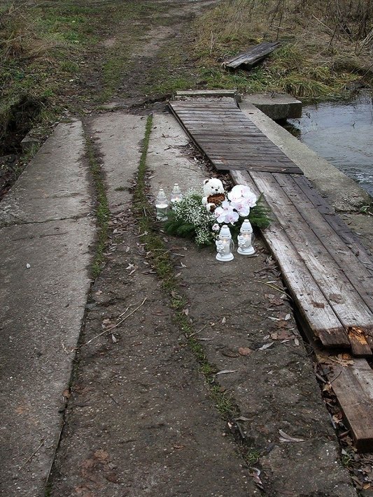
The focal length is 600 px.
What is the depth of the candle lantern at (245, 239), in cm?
408.0
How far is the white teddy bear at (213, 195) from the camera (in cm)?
444.1
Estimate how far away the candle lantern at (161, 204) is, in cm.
453.9
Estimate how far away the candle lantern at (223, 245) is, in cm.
402.0
